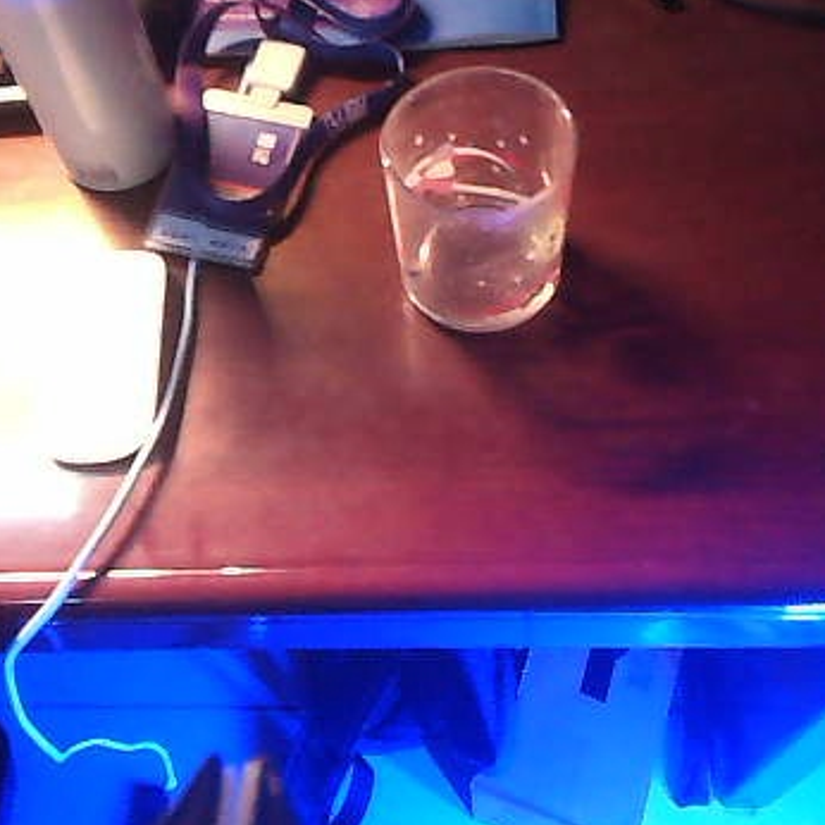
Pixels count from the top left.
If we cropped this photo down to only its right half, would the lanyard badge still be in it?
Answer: no
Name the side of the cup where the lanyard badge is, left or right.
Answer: left
